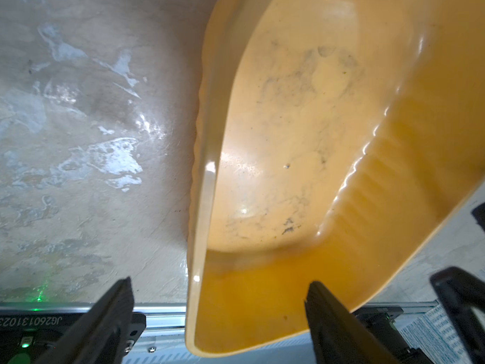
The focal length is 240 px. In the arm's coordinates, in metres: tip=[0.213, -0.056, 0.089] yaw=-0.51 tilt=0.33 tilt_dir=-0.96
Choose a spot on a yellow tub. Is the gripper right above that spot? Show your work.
Yellow tub: pixel (384, 67)
Where the gripper would land: (190, 173)
Gap right in the image ≈ 0.125 m
Gap up in the image ≈ 0.056 m
Image right, in the arm's axes = (cos(yaw), sin(yaw)) = (cos(-0.51), sin(-0.51)) = (0.873, -0.488)
Image up, in the arm's axes = (-sin(yaw), cos(yaw)) = (0.488, 0.873)
Move = gap right · image right + gap up · image up = 0.125 · (0.873, -0.488) + 0.056 · (0.488, 0.873) = (0.136, -0.012) m
Goal = tip + move = (0.213, -0.056) + (0.136, -0.012) = (0.349, -0.068) m
Distance to move = √(0.136² + (-0.012)²) = 0.137 m
Lined up (within 0.02 m)? 0.137 ≥ 0.02, so no
